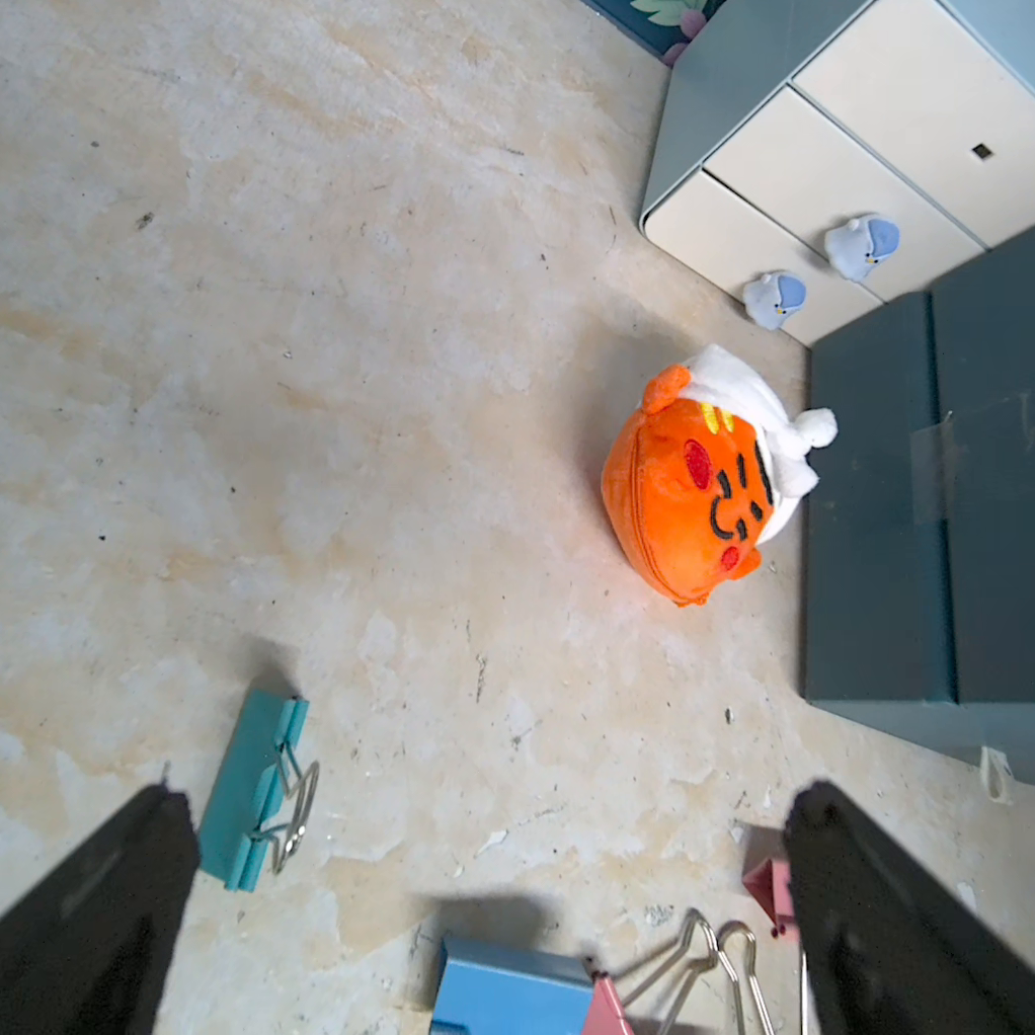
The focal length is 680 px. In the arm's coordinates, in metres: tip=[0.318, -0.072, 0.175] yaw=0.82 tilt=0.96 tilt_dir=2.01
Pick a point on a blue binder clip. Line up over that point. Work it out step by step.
Blue binder clip: at (259, 779)
Spot straight below the gripper: (296, 772)
Gap right in the image ≈ -0.009 m
Gap up in the image ≈ -0.002 m
Image right, in the arm's axes = (cos(yaw), sin(yaw)) = (cos(0.82), sin(0.82)) = (0.682, 0.731)
Image up, in the arm's axes = (-sin(yaw), cos(yaw)) = (-0.731, 0.682)
Move = gap right × image right + gap up × image up = -0.009 × (0.682, 0.731) + (-0.002) × (-0.731, 0.682) = (-0.005, -0.008) m
Target = tip + move = (0.318, -0.072) + (-0.005, -0.008) = (0.313, -0.080) m
Distance to move = √((-0.005)² + (-0.008)²) = 0.009 m
Lined up before moving (within 0.02 m)? 0.009 < 0.02, so yes
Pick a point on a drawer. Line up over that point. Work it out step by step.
Drawer: at (786, 163)
Spot straight below the gripper: (296, 772)
Gap right in the image ≈ 0.193 m
Gap up in the image ≈ 0.248 m
Image right, in the arm's axes = (cos(yaw), sin(yaw)) = (cos(0.82), sin(0.82)) = (0.682, 0.731)
Image up, in the arm's axes = (-sin(yaw), cos(yaw)) = (-0.731, 0.682)
Move = gap right × image right + gap up × image up = 0.193 × (0.682, 0.731) + 0.248 × (-0.731, 0.682) = (-0.050, 0.310) m
Target = tip + move = (0.318, -0.072) + (-0.050, 0.310) = (0.268, 0.238) m
Distance to move = √((-0.050)² + 0.310²) = 0.314 m
Lined up before moving (within 0.02 m)? 0.314 ≥ 0.02, so no
